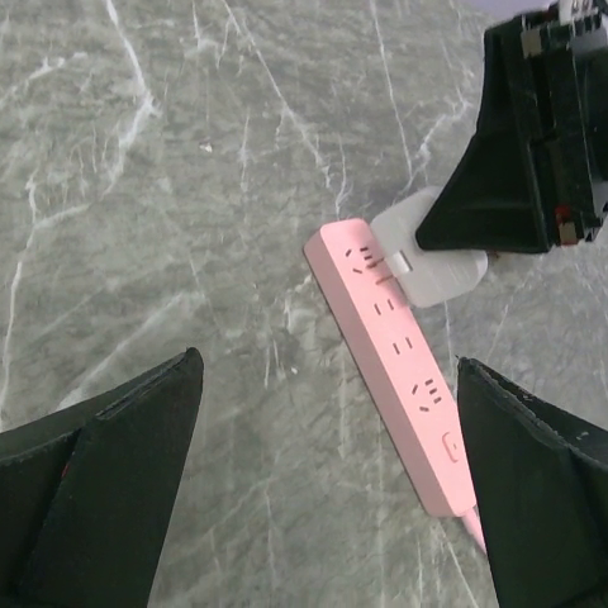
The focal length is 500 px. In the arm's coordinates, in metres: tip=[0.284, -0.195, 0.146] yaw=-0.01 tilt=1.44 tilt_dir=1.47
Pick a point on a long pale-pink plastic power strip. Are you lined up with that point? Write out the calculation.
Long pale-pink plastic power strip: pixel (409, 392)
Spot straight below the gripper: (180, 453)
Gap right in the picture ≈ 0.126 m
Gap up in the picture ≈ 0.052 m
Picture right, in the arm's axes = (cos(yaw), sin(yaw)) = (cos(-0.01), sin(-0.01)) = (1.000, -0.010)
Picture up, in the arm's axes = (-sin(yaw), cos(yaw)) = (0.010, 1.000)
Move = gap right · picture right + gap up · picture up = 0.126 · (1.000, -0.010) + 0.052 · (0.010, 1.000) = (0.127, 0.051) m
Target = tip + move = (0.284, -0.195) + (0.127, 0.051) = (0.411, -0.144) m
Length of the move = √(0.127² + 0.051²) = 0.137 m
Lined up (within 0.02 m)? 0.137 ≥ 0.02, so no
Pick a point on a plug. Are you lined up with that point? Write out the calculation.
Plug: pixel (432, 278)
Spot straight below the gripper: (180, 453)
Gap right in the picture ≈ 0.108 m
Gap up in the picture ≈ 0.107 m
Picture right, in the arm's axes = (cos(yaw), sin(yaw)) = (cos(-0.01), sin(-0.01)) = (1.000, -0.010)
Picture up, in the arm's axes = (-sin(yaw), cos(yaw)) = (0.010, 1.000)
Move = gap right · picture right + gap up · picture up = 0.108 · (1.000, -0.010) + 0.107 · (0.010, 1.000) = (0.109, 0.106) m
Target = tip + move = (0.284, -0.195) + (0.109, 0.106) = (0.393, -0.089) m
Length of the move = √(0.109² + 0.106²) = 0.152 m
Lined up (within 0.02 m)? 0.152 ≥ 0.02, so no
